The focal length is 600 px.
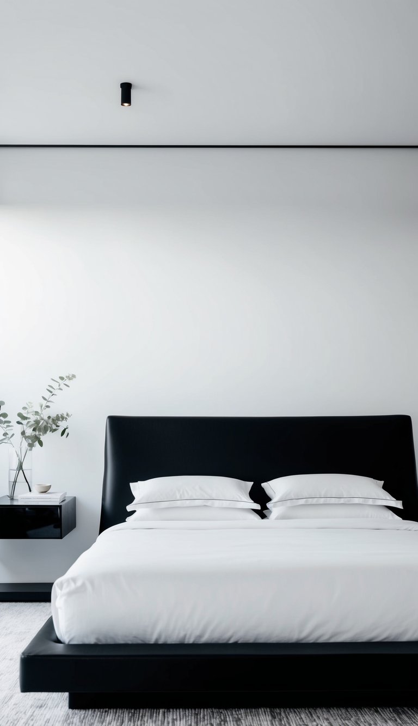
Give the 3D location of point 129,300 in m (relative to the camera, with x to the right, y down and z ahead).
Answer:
(-0.53, -0.41, 3.94)

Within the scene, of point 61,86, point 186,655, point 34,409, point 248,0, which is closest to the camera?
point 186,655

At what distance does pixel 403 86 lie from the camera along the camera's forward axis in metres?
3.24

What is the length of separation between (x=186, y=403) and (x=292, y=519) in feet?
3.56

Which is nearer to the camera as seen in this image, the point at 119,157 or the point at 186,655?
the point at 186,655

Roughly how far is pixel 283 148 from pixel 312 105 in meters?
0.58

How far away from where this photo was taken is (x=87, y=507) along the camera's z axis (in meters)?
3.84

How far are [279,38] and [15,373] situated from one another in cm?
250

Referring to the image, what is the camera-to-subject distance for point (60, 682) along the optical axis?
204 cm

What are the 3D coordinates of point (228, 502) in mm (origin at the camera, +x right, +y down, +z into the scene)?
(106, 762, 3258)

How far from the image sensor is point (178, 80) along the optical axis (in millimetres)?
3154

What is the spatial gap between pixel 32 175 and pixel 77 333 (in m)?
1.10

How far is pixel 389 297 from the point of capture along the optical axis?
3.98 meters

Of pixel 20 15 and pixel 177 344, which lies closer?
pixel 20 15

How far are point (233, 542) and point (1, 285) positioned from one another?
2372 mm

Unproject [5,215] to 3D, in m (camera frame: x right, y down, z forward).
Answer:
(-1.35, -0.98, 3.95)

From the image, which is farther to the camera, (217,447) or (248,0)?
(217,447)

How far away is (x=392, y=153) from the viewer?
4031 mm

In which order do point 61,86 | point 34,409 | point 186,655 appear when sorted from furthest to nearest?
point 34,409, point 61,86, point 186,655

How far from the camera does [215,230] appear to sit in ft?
13.0

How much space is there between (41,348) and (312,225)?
1980 millimetres

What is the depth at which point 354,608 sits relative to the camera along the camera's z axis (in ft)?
7.13

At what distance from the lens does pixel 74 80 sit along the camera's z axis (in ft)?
10.3
